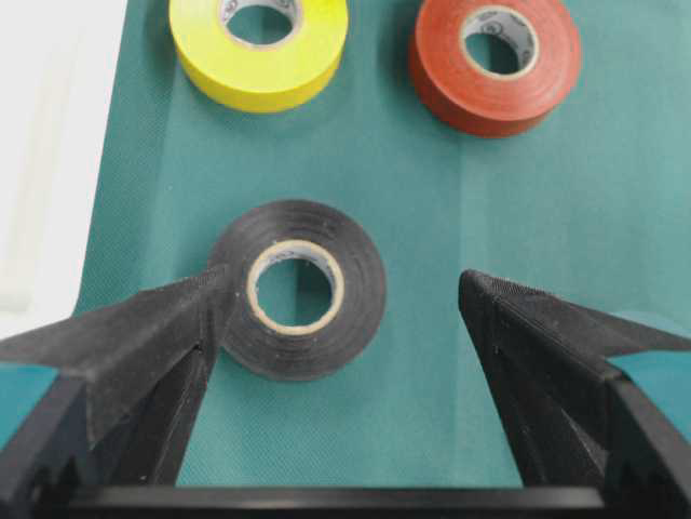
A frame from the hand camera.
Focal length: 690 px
In terms of distance to the camera, between the spot at pixel (52,133) and the spot at pixel (622,409) the larger belongs to the spot at pixel (52,133).
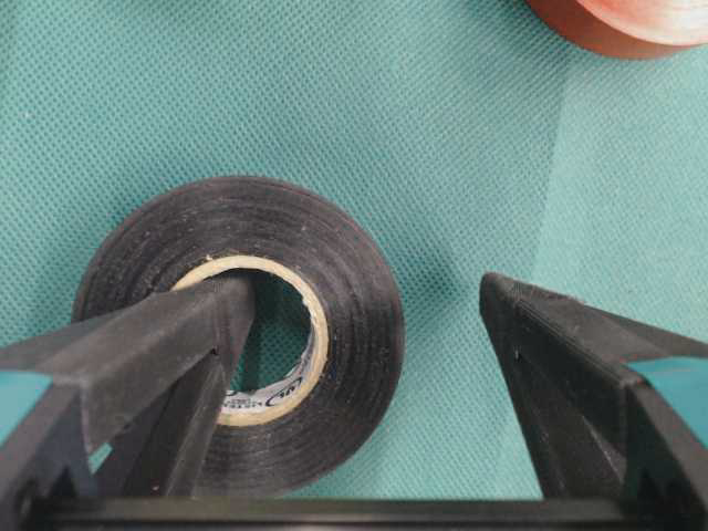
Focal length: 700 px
In terms of distance to the camera, between the spot at pixel (460,314) and the spot at pixel (639,326) the larger belongs to the spot at pixel (460,314).
